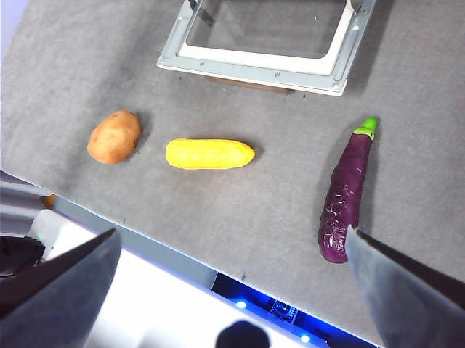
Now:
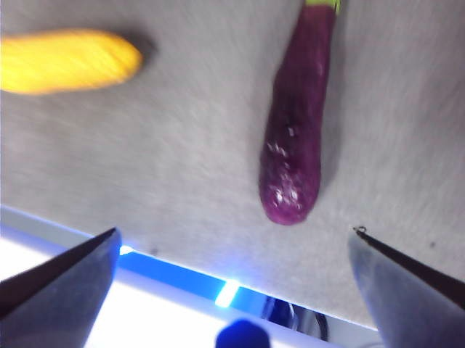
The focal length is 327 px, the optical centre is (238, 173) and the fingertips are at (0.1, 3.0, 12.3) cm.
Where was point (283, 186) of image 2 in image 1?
[333, 234]
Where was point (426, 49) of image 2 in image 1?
[427, 166]
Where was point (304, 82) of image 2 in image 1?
[350, 175]
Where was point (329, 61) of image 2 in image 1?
[366, 166]
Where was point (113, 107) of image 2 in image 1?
[231, 182]
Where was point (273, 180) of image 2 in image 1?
[328, 229]
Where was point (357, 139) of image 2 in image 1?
[384, 216]
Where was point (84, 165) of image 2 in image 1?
[207, 215]
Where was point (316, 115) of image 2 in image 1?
[357, 194]
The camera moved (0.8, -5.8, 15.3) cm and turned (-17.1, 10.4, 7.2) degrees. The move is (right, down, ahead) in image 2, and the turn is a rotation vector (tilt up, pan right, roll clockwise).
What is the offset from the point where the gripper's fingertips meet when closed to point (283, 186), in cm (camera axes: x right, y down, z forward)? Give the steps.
Same point in image 1: (333, 234)
Lens distortion: small
With the camera's turn undone = (333, 234) rotated by (17.1, -10.4, -7.2) degrees = (271, 127)
Parallax in y = 127 - 186 = -59 px
Pixels from centre = 127 - 173 = -46 px
Depth = (focal length × move down - pixels from centre × move ahead) / parallax = (327 × (-5.8) - (-46) × 15.3) / (-59) = (-1896.6 - (-703.8)) / (-59) = -1192.8 / (-59) = 20.2 cm
Right of the camera = (x - centre x) × depth / focal length = (283 - 238) × 20.2 / 327 = 2.8 cm
Down from the camera = (y - centre y) × depth / focal length = (186 - 173) × 20.2 / 327 = 0.8 cm
Offset = (right, down, depth) - fingertips = (2.8, 0.8, 20.2) - (0.1, 3.0, 12.3) = (2.7, -2.2, 7.9) cm
Would closing now pinch that exact spot? no
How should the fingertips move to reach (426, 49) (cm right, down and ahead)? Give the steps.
Same point in image 1: (427, 166)
Lens distortion: small
With the camera's turn undone = (427, 166) rotated by (17.1, -10.4, -7.2) degrees = (355, 50)
Parallax in x = 355 - 426 = -71 px
Pixels from centre = 355 - 238 = 117 px
Depth = (focal length × move right - pixels from centre × move ahead) / parallax = (327 × 0.8 - 117 × 15.3) / (-71) = (261.6 - 1790.1) / (-71) = -1528.5 / (-71) = 21.5 cm
Right of the camera = (x - centre x) × depth / focal length = (426 - 238) × 21.5 / 327 = 12.4 cm
Down from the camera = (y - centre y) × depth / focal length = (49 - 173) × 21.5 / 327 = -8.2 cm
Offset = (right, down, depth) - fingertips = (12.4, -8.2, 21.5) - (0.1, 3.0, 12.3) = (12.3, -11.2, 9.2) cm
Would closing now pinch that exact spot? no
